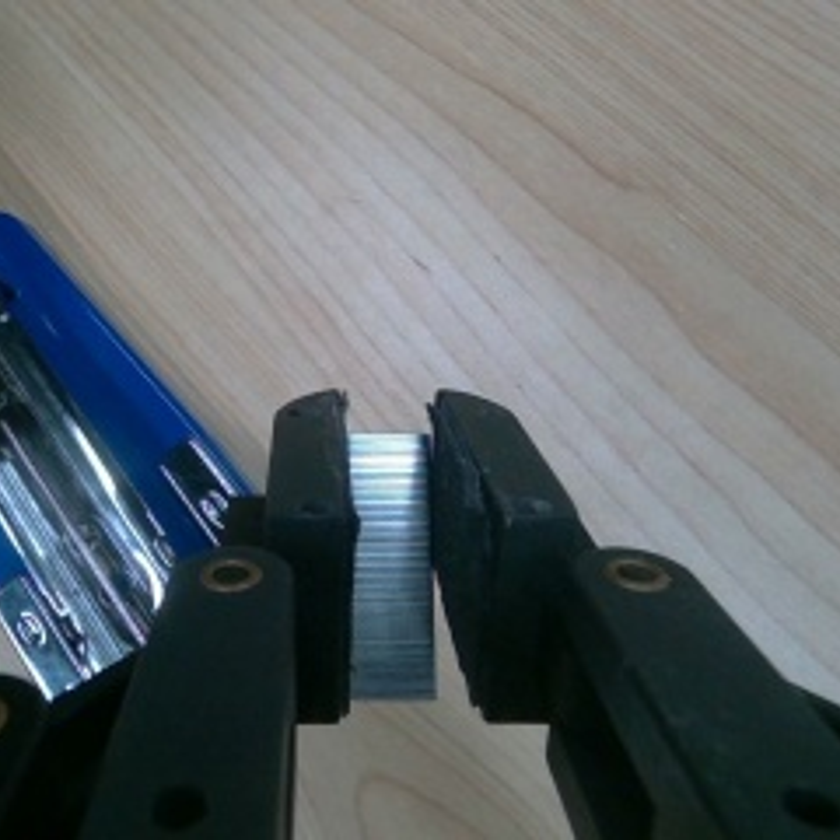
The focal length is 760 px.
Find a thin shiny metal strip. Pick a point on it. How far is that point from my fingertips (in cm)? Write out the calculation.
Where the fingertips would meet: at (387, 463), depth ≈ 11.2 cm
Thin shiny metal strip: at (393, 656), depth ≈ 9.1 cm
Forward = object depth − fingertip depth = 9.1 − 11.2 = -2.1 cm
Right of the fingertips ≈ -0.1 cm
Down from the fingertips ≈ 2.2 cm
Straight-line distance = √(forward² + right² + down²) = √((-2.1)² + (-0.1)² + 2.2²) = 3.0 cm
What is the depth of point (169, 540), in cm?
15.0
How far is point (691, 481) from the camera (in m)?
0.154
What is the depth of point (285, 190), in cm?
18.8
